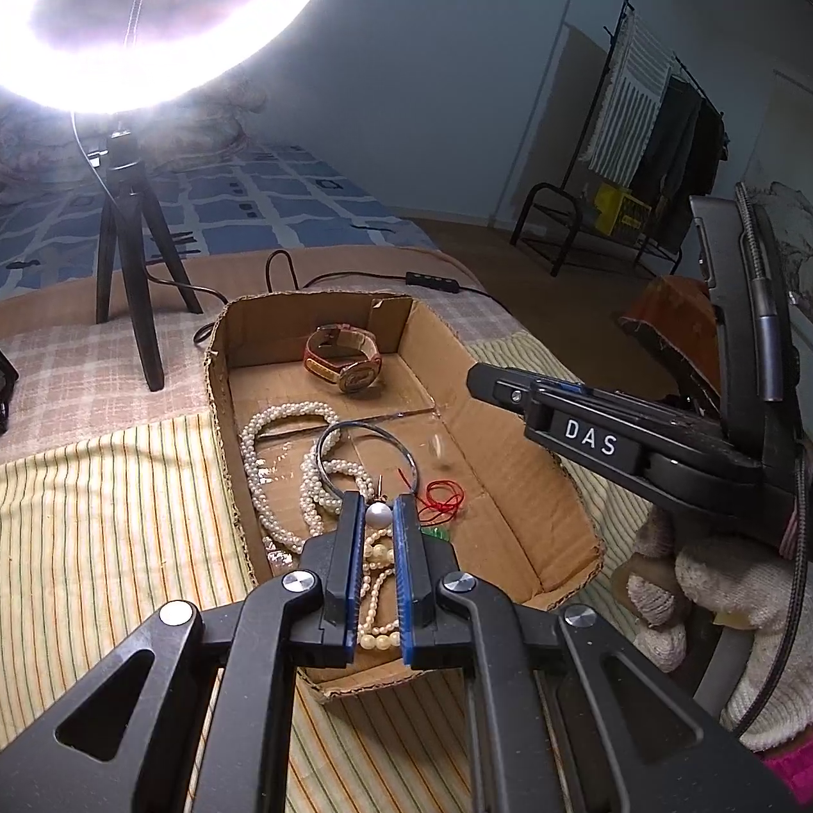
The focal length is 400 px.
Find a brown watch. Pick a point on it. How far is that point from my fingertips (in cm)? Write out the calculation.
Where the fingertips would meet: pixel (374, 507), depth ≈ 13.1 cm
Brown watch: pixel (351, 374), depth ≈ 29.4 cm
Ahead = object depth - fingertip depth = 29.4 - 13.1 = 16.3 cm
Right of the fingertips ≈ -1.8 cm
Down from the fingertips ≈ -5.7 cm
Straight-line distance = √(ahead² + right² + down²) = √(16.3² + (-1.8)² + (-5.7)²) = 17.4 cm
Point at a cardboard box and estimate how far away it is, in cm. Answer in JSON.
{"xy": [522, 533], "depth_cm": 23.9}
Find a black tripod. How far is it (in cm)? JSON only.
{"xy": [134, 200], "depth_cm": 22.4}
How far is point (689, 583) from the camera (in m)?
0.08
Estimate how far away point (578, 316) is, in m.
1.40
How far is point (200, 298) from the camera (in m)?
0.38
